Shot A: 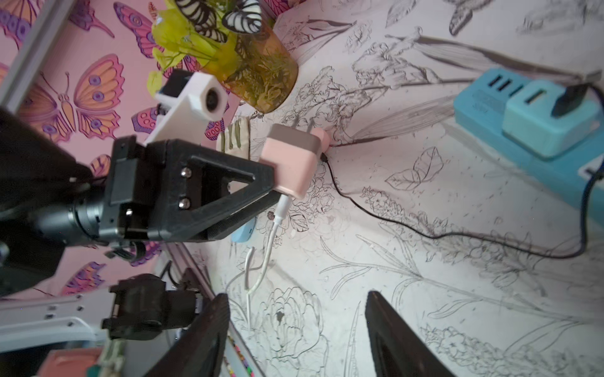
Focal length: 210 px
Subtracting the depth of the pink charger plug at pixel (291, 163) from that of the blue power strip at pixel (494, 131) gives 4.0 cm.
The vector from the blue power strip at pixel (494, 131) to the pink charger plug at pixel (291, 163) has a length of 19.1 cm.
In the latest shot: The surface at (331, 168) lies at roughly 33.9 cm from the camera.
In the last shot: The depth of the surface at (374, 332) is 8.7 cm.
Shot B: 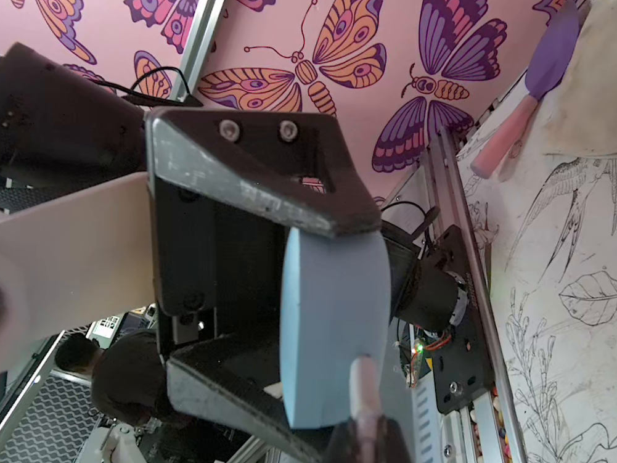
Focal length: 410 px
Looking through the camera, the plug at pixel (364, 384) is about 9.8 cm away.
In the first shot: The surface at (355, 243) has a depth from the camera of 27.6 cm.
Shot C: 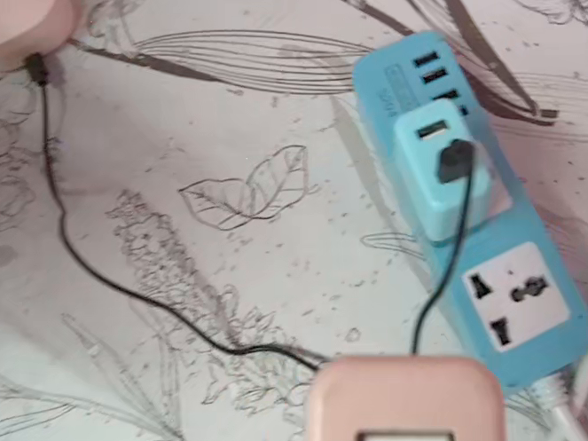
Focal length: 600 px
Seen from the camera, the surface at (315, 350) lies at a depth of 27.7 cm.
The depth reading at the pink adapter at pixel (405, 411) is 7.3 cm.
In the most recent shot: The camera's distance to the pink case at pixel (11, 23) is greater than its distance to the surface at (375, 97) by 6.6 cm.
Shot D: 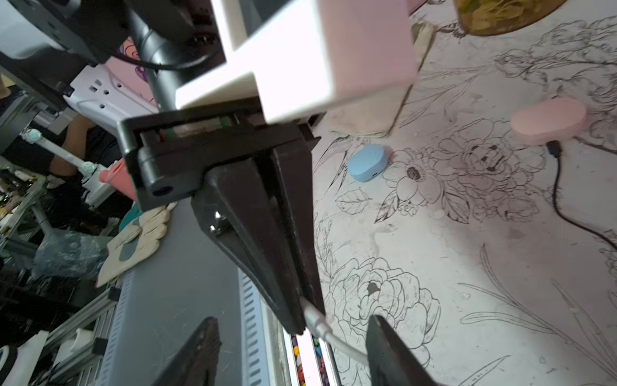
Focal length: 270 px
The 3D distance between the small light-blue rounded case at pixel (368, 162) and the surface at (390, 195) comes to 5.4 cm.
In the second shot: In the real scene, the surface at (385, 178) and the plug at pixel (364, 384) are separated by 65.4 cm, point to point.
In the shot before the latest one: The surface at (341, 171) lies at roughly 30.1 cm from the camera.
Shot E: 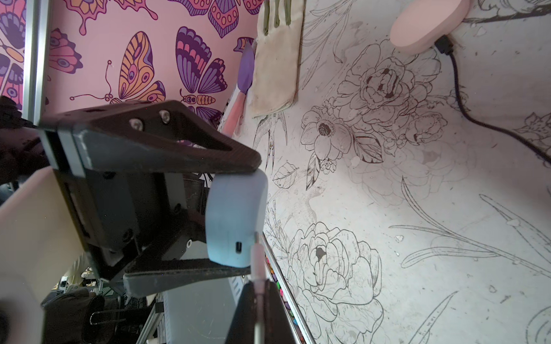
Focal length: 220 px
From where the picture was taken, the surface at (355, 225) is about 25.0 cm away.
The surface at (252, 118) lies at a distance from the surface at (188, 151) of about 36.9 cm.
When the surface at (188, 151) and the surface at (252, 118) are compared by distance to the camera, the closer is the surface at (188, 151).
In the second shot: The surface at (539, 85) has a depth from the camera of 43.9 cm.
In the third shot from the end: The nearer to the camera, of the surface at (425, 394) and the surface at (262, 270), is the surface at (425, 394).
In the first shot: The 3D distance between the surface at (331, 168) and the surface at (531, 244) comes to 22.6 cm.
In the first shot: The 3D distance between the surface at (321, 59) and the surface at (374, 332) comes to 46.7 cm.
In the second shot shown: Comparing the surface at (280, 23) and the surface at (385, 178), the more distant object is the surface at (385, 178).
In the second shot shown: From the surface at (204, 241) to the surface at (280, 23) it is 51.4 cm.
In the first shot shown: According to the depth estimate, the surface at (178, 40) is 36.0 cm from the camera.
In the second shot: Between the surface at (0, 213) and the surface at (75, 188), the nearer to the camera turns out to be the surface at (0, 213).
